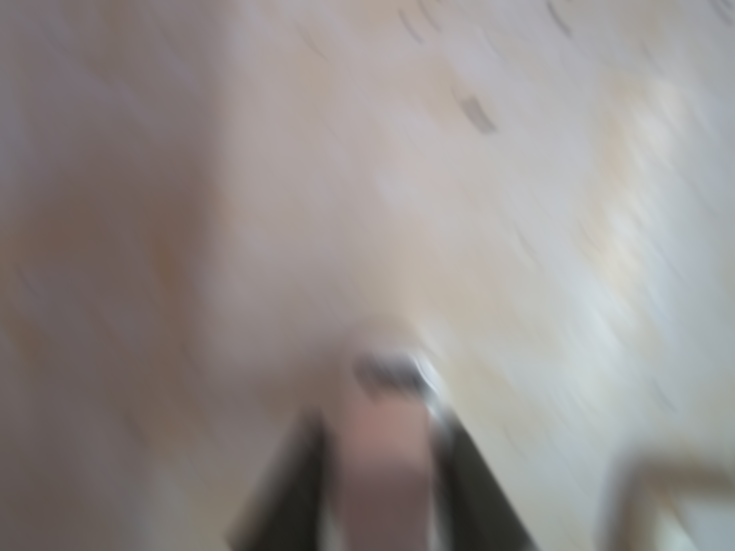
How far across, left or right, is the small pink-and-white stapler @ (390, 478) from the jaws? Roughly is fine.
2 millimetres right

